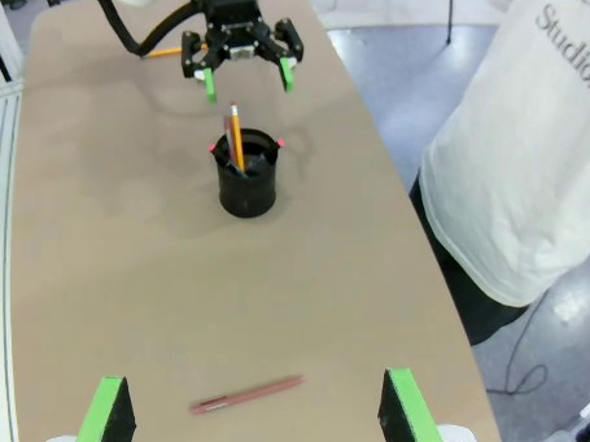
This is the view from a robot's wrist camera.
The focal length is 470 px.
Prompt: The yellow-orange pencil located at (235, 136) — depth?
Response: 0.607 meters

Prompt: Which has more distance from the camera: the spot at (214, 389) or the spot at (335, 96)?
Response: the spot at (335, 96)

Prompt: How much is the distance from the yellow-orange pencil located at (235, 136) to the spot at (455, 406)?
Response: 0.451 meters

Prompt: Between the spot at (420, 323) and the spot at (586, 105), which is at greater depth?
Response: the spot at (420, 323)

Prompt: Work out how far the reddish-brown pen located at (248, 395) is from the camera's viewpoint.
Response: 0.534 meters

